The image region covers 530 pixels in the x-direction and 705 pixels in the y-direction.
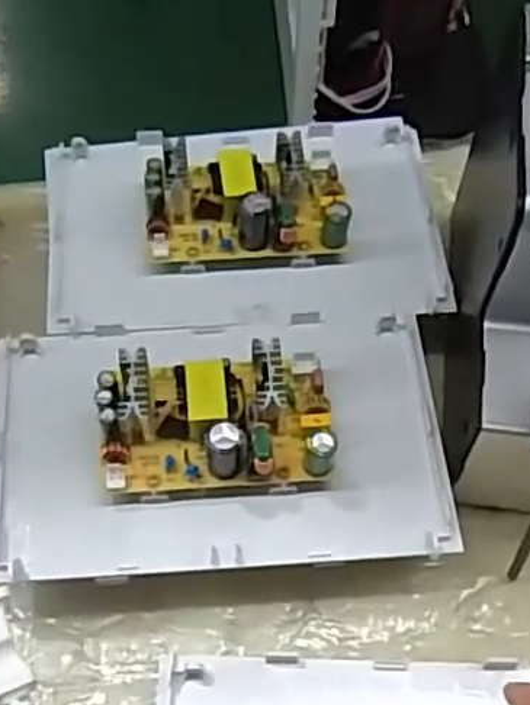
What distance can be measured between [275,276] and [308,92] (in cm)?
14.3

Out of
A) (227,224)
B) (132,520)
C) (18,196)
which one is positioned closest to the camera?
(132,520)

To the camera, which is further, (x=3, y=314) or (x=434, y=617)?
(x=3, y=314)

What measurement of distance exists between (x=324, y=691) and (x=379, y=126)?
0.29 metres

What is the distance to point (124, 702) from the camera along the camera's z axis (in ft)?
1.16

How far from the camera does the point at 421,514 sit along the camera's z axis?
36.2cm

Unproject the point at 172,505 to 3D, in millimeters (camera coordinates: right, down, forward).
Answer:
(-40, 66, 359)

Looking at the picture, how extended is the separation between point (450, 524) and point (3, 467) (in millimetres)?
194

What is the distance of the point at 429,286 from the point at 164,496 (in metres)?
0.17

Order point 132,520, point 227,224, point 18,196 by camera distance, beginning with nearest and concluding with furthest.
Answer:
point 132,520 → point 227,224 → point 18,196

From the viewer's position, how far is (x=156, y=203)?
16.59 inches

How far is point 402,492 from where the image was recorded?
0.37 m

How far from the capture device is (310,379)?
381mm

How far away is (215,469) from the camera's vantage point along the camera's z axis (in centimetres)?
35.5

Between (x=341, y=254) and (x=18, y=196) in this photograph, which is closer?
(x=341, y=254)

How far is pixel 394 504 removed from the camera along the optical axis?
36.5 cm

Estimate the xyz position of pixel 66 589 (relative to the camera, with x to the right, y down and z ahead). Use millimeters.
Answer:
(-92, 109, 380)

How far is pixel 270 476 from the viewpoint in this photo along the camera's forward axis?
1.168 ft

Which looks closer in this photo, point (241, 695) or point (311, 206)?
point (241, 695)

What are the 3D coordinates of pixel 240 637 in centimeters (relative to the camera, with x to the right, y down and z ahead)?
(-1.1, 12.8, 37.3)

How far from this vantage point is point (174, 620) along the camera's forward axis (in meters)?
0.38

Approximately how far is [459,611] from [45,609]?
188 millimetres

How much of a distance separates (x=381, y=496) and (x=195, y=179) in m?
0.19
